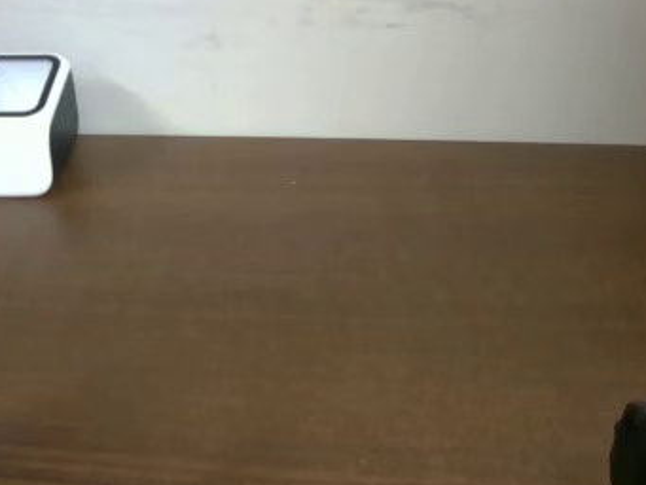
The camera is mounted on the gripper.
Input: i need the depth for the point at (48, 192)
Output: That's 51.2 centimetres.
Input: depth of the point at (186, 163)
Output: The point at (186, 163) sits about 56.8 centimetres away.
Input: The point at (190, 144) — depth?
Output: 60.6 centimetres or so.
Input: How long would a straight line from the point at (165, 8) to the point at (48, 192) be?
Output: Around 20.3 centimetres, point to point.
